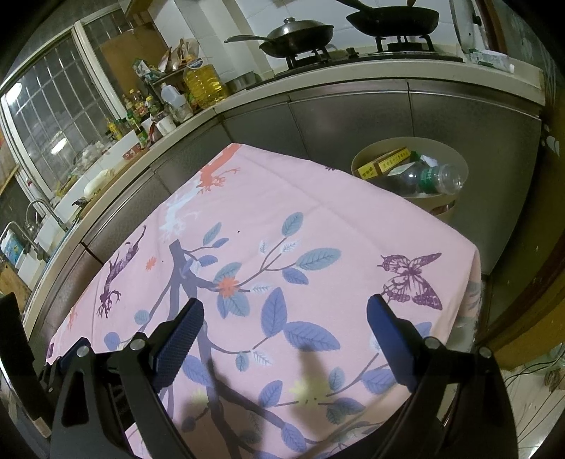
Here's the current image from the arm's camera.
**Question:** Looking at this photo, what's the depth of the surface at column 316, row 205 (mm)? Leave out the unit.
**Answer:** 283

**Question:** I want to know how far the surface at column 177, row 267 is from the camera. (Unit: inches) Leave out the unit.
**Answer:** 12

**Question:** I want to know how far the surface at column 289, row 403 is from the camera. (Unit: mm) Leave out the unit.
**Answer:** 153

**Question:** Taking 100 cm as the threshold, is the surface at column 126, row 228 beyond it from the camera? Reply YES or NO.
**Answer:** NO.

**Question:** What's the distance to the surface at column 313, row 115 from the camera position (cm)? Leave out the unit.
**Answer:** 61

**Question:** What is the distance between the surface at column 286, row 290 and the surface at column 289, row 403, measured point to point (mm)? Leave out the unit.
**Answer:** 118

